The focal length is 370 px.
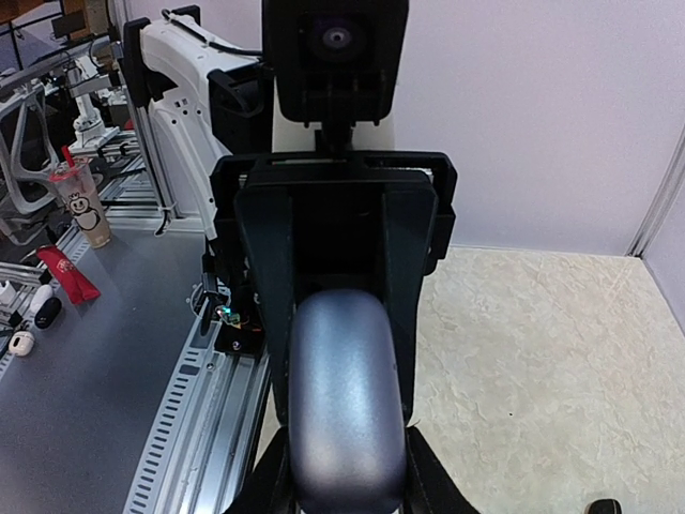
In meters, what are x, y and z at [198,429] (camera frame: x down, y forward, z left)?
(0.211, 0.386, 0.177)

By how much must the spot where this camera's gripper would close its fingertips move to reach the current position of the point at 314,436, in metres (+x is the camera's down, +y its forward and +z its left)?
(-0.016, -0.025, 0.007)

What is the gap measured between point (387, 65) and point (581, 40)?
553mm

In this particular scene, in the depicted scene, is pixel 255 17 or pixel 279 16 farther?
pixel 255 17

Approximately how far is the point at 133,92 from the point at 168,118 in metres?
0.060

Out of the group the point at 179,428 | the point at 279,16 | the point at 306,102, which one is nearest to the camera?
the point at 279,16

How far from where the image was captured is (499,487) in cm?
32.7

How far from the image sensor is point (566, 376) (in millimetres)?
427

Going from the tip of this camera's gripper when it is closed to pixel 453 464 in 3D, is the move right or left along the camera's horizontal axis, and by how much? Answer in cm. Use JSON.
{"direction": "right", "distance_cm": 12.3}

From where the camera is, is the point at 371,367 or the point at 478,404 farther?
the point at 478,404

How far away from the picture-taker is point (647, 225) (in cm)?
59.8

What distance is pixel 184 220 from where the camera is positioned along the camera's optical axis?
70.5cm

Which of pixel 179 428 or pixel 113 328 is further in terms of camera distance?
pixel 113 328

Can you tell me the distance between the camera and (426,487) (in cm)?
6.1

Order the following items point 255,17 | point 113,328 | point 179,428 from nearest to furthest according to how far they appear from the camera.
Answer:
point 179,428 → point 255,17 → point 113,328

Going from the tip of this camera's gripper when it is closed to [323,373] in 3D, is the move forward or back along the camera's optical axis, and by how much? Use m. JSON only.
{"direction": "back", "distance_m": 0.017}

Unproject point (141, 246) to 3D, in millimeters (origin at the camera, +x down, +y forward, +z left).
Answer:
(-18, 645, 398)

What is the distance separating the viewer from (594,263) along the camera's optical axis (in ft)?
1.950

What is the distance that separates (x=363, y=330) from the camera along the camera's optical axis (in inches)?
3.25

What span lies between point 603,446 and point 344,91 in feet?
1.656

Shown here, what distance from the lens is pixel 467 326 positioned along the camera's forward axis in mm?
504

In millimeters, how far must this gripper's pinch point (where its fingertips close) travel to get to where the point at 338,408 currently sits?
31

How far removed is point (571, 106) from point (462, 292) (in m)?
0.363

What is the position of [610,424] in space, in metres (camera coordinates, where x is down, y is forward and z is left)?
(0.226, 0.362, -0.357)

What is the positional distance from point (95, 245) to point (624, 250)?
3.776 feet

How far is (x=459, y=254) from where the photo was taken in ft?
2.030

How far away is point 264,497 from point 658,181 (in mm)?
835
